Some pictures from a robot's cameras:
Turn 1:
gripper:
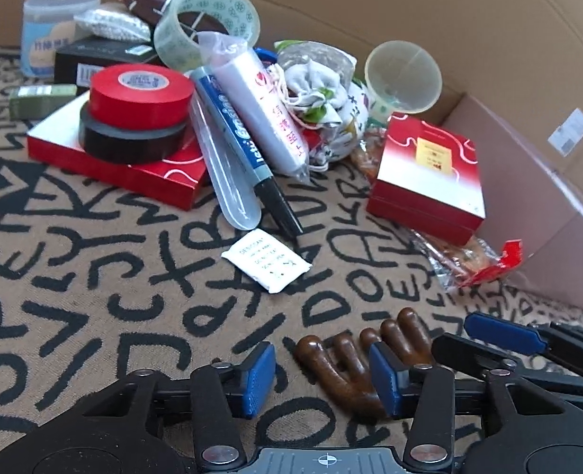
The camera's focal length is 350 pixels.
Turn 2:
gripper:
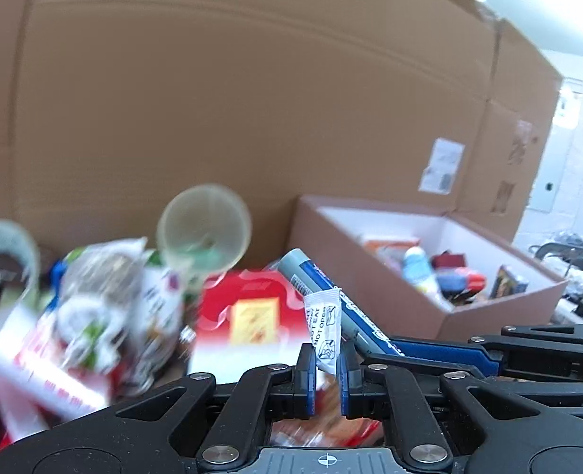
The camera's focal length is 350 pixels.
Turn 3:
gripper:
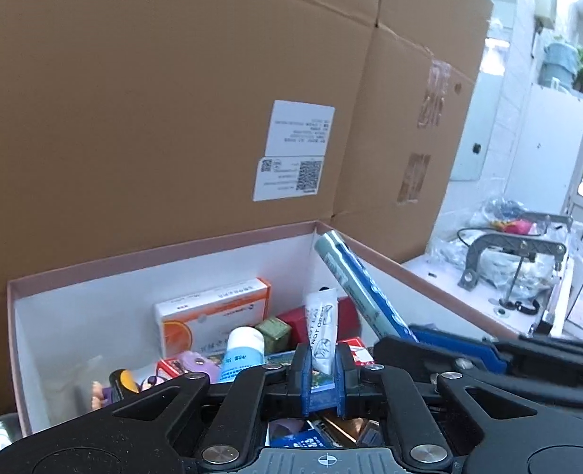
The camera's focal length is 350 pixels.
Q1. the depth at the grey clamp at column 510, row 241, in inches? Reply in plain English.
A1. The camera is 19.1in from the grey clamp at column 510, row 241.

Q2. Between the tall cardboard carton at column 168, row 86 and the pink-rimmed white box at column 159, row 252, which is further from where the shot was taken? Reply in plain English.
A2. The pink-rimmed white box sits farther back.

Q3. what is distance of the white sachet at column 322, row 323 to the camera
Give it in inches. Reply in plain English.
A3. Close to 6.4in.

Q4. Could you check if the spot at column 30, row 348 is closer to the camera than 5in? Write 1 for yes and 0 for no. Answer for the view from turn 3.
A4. 0

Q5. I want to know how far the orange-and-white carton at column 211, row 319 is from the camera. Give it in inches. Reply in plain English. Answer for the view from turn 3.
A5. Roughly 12.0in from the viewpoint.

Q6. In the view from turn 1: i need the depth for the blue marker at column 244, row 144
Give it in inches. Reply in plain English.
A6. The camera is 9.1in from the blue marker at column 244, row 144.

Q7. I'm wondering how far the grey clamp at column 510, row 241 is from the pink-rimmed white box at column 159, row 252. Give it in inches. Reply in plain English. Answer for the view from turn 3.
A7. 19.7in

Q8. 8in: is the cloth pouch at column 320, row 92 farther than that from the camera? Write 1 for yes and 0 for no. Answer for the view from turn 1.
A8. 1

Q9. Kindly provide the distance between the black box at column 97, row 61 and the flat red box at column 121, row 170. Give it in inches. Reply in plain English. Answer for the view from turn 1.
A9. I'd say 5.7in.

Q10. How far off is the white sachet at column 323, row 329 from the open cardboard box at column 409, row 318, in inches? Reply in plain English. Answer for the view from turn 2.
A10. Around 5.6in, point to point.

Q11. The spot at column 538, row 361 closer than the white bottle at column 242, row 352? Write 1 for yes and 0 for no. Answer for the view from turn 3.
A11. 1

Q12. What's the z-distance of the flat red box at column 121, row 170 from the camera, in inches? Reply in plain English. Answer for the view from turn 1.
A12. The depth is 8.1in.

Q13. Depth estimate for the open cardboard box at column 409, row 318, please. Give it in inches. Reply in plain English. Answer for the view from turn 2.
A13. 10.9in.

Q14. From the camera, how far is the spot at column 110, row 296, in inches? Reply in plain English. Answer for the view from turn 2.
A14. Looks like 9.6in.

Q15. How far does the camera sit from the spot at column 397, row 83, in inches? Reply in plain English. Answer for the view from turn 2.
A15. 17.3in from the camera.

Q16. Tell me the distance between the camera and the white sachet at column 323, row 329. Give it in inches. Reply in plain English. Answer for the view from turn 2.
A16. Depth: 6.3in.

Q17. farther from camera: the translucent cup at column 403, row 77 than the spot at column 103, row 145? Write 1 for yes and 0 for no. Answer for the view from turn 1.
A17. 1

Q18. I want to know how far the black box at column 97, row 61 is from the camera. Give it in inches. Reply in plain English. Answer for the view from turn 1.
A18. It's 10.1in away.

